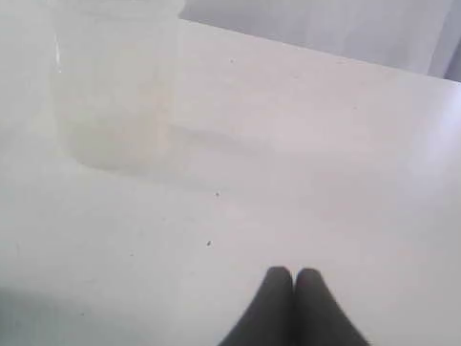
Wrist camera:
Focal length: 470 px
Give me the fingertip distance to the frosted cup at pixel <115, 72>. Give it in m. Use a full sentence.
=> The frosted cup at pixel <115, 72> is located 0.268m from the end effector's fingertips.
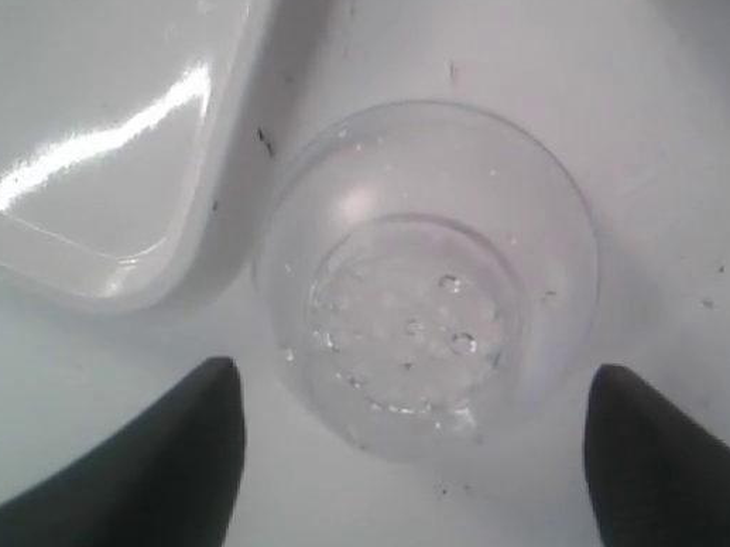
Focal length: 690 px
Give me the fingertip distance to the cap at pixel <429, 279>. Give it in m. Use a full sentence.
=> The cap at pixel <429, 279> is located 0.065m from the end effector's fingertips.
